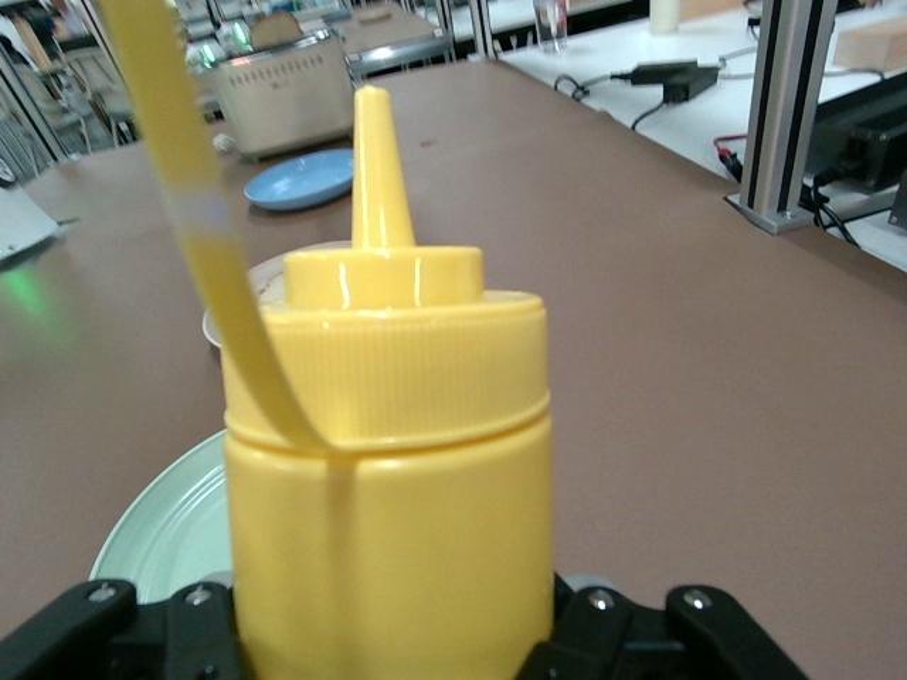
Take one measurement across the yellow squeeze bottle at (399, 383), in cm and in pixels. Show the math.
True size ≈ 5.1 cm
Opposite edges: (226, 386), (546, 381)
Apparent size = √((546 − 226)² + (386 − 381)²) = 320 px
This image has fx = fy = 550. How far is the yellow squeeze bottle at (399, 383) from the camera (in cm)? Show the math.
Depth = focal length × true size ÷ apparent size = 550 × 5.1 ÷ 320 = 8.8 cm
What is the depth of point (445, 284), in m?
0.086
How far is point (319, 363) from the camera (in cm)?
7.6
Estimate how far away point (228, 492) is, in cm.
9.3
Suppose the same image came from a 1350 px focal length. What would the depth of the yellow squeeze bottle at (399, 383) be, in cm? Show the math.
Depth = focal length × true size ÷ apparent size = 1350 × 5.1 ÷ 320 = 21.5 cm
